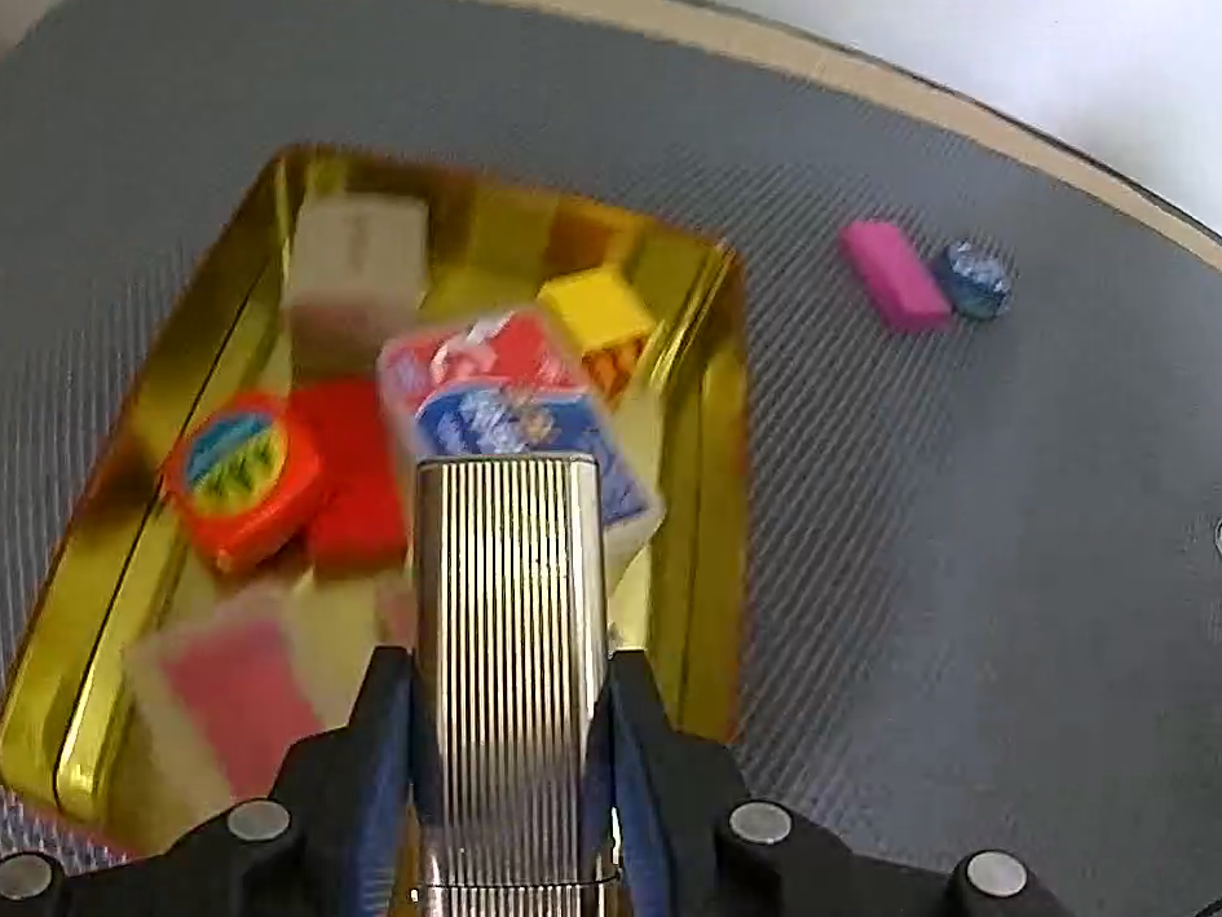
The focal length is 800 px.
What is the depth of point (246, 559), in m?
0.225
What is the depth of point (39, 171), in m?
0.329
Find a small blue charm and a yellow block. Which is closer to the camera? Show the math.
Small blue charm: pixel (974, 280), depth ~ 33.6 cm
Yellow block: pixel (599, 316), depth ~ 27.6 cm
Depths: 27.6 < 33.6
Closer: yellow block
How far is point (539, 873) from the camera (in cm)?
10.2
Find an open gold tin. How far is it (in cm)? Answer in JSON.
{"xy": [75, 665], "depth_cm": 19.3}
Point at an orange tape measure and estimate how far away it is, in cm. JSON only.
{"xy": [243, 477], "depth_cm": 22.5}
